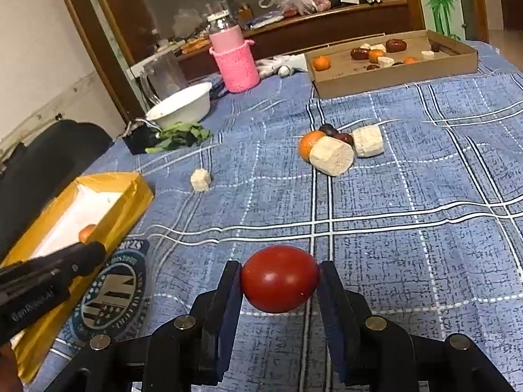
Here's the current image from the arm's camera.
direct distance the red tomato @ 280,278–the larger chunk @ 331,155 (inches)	7.3
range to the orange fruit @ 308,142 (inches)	11.6
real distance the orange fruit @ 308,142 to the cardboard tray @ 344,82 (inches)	6.9
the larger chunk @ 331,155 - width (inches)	1.7
